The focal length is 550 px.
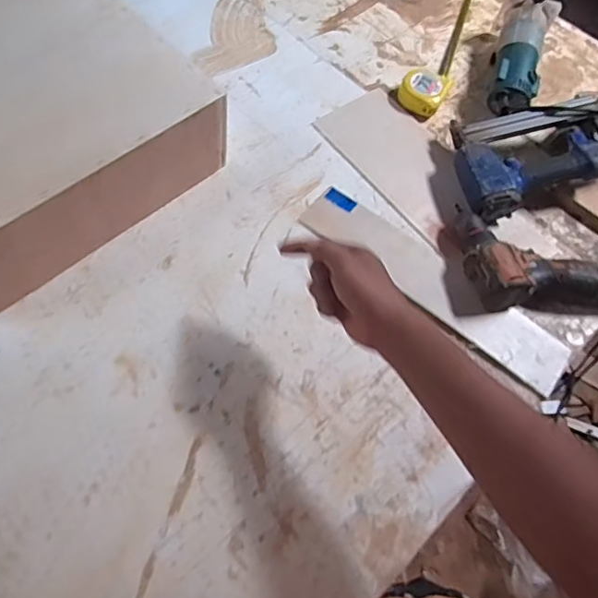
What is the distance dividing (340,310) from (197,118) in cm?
31.0

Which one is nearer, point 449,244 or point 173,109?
point 173,109

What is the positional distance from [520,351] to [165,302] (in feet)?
1.444

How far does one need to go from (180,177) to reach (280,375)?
294mm

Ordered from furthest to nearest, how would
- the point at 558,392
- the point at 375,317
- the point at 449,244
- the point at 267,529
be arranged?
the point at 558,392, the point at 449,244, the point at 267,529, the point at 375,317

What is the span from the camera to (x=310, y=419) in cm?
64.6

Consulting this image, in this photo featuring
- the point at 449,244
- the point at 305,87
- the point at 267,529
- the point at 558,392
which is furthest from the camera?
the point at 558,392

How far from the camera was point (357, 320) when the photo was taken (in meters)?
0.530

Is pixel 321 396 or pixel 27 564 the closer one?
pixel 27 564

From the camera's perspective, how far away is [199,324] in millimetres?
679

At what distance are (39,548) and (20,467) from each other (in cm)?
8.2

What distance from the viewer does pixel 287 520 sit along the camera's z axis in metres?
0.604

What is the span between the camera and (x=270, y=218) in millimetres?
751

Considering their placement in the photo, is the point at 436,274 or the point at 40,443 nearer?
the point at 40,443

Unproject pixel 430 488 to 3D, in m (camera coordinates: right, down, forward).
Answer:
(0.140, 0.201, 0.631)

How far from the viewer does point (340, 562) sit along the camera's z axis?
59.4cm

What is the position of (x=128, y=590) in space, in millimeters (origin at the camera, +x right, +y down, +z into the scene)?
(-166, 279, 559)

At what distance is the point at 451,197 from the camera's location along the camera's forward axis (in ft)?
2.568

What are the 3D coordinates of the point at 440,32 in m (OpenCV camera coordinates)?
(0.253, -0.476, 0.955)

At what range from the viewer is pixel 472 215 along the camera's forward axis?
0.737 meters

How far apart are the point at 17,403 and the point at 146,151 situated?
0.322 m

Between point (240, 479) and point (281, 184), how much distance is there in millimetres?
394

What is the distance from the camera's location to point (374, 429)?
65.3 centimetres
